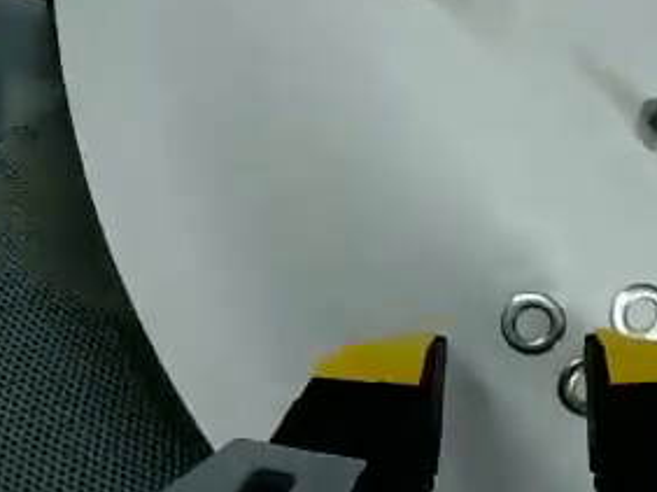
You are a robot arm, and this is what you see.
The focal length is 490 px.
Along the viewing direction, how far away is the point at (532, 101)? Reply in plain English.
The point at (532, 101) is at a depth of 15 centimeters.
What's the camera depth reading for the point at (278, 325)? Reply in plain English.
The camera depth at the point at (278, 325) is 17 centimeters.
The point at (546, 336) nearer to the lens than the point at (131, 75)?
yes
